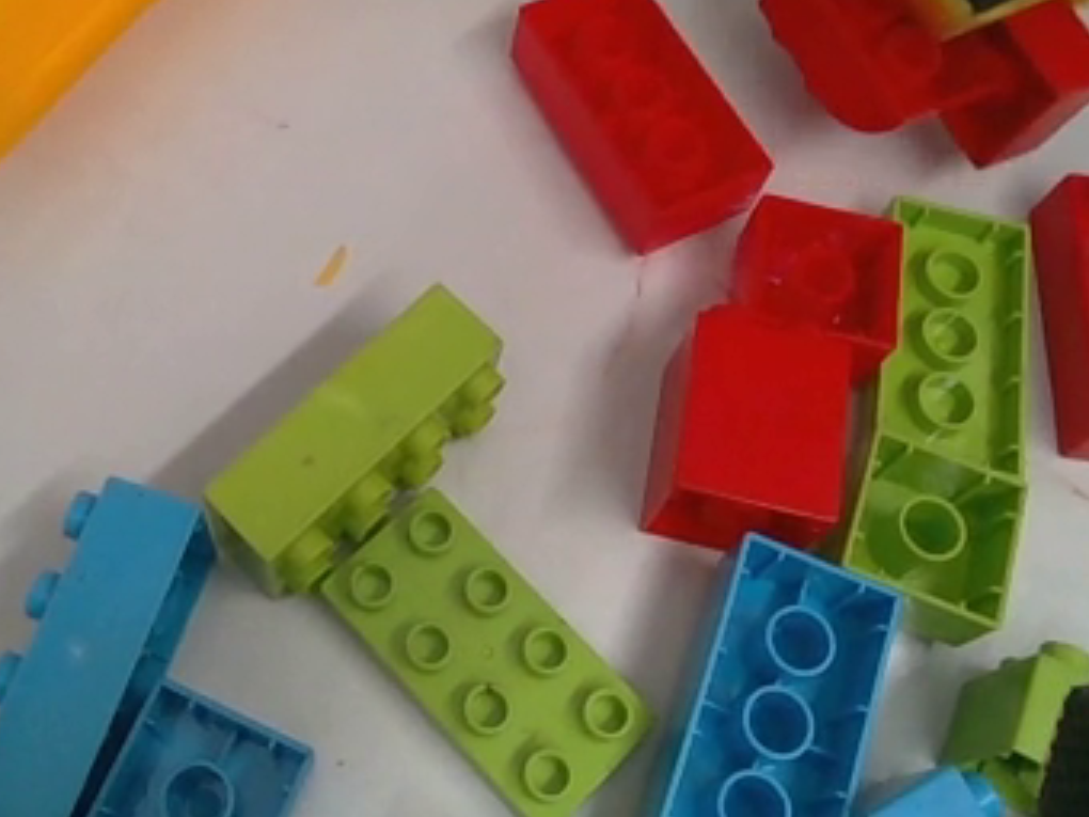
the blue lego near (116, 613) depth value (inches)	9
